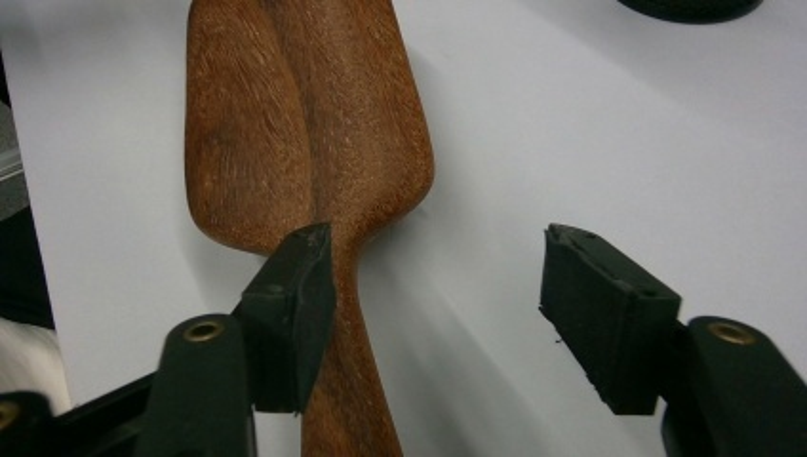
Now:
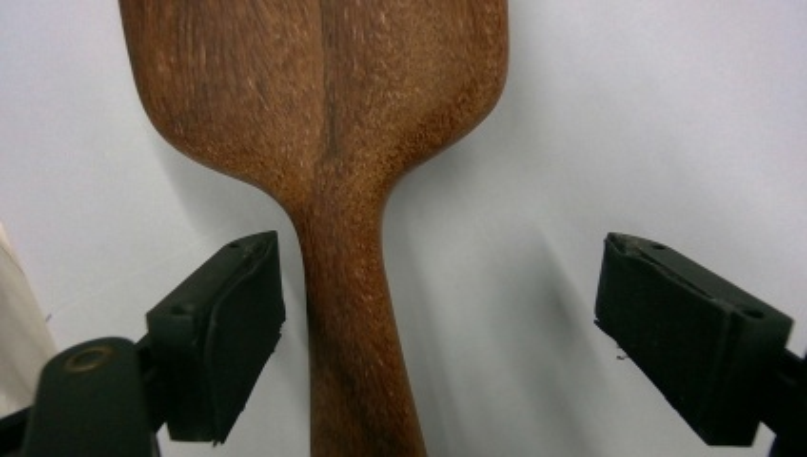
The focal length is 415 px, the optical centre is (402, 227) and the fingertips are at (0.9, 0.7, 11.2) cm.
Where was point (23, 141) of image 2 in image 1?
[86, 264]
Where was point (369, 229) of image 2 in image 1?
[345, 272]
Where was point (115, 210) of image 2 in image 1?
[147, 308]
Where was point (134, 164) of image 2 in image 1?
[168, 273]
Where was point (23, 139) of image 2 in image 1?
[86, 263]
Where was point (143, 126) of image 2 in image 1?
[179, 243]
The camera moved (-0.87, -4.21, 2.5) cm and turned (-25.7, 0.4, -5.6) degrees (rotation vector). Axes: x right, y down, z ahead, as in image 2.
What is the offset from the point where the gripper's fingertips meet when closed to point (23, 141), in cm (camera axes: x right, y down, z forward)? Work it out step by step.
Same point in image 1: (86, 264)
Lens distortion: small
With the camera's turn undone = (86, 264) rotated by (25.7, -0.4, 5.6) degrees = (62, 35)
Disparity in y = 35 - 141 = -106 px
Pixels from centre = 35 - 227 = -192 px
Depth = (focal length · move down - pixels from centre · move ahead) / disparity = (415 · (-4.21) - (-192) · 2.5) / (-106) = (-1747.15 - (-480)) / (-106) = -1267.15 / (-106) = 12.0 cm
Right of the camera = (x - centre x) · depth / focal length = (23 - 402) · 12.0 / 415 = -11.0 cm
Down from the camera = (y - centre y) · depth / focal length = (141 - 227) · 12.0 / 415 = -2.5 cm
From the fingertips = (right, down, depth) - fingertips = (-11.0, -2.5, 12.0) - (0.9, 0.7, 11.2) = (-11.9, -3.2, 0.8) cm
Would the fingertips close on that exact spot? no
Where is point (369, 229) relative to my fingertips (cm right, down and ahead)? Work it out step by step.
Same point in image 1: (345, 272)
Lens distortion: small
With the camera's turn undone = (345, 272) rotated by (25.7, -0.4, 5.6) degrees = (344, 74)
Disparity in y = 74 - 229 = -155 px
Pixels from centre = 74 - 227 = -153 px
Depth = (focal length · move down - pixels from centre · move ahead) / disparity = (415 · (-4.21) - (-153) · 2.5) / (-155) = (-1747.15 - (-382.5)) / (-155) = -1364.65 / (-155) = 8.8 cm
Right of the camera = (x - centre x) · depth / focal length = (369 - 402) · 8.8 / 415 = -0.7 cm
Down from the camera = (y - centre y) · depth / focal length = (229 - 227) · 8.8 / 415 = 0.0 cm
From the fingertips = (right, down, depth) - fingertips = (-0.7, 0.0, 8.8) - (0.9, 0.7, 11.2) = (-1.6, -0.7, -2.4) cm
Would the fingertips close on that exact spot? maybe
